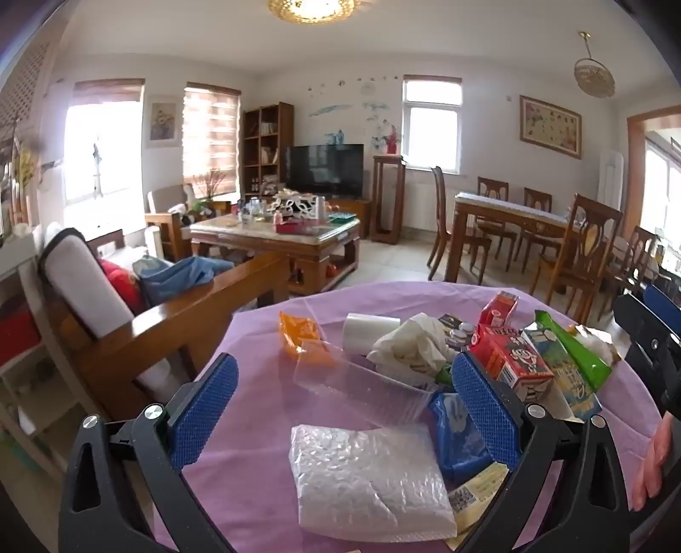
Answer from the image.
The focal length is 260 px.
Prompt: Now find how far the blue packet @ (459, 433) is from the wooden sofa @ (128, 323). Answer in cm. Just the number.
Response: 77

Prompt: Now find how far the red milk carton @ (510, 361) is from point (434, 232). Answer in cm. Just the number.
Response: 361

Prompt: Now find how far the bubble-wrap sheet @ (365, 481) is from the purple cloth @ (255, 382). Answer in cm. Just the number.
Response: 13

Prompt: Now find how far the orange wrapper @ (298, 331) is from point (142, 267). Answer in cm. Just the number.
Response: 101

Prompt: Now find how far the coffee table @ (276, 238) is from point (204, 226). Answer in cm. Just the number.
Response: 98

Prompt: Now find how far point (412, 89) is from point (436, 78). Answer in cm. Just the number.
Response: 41

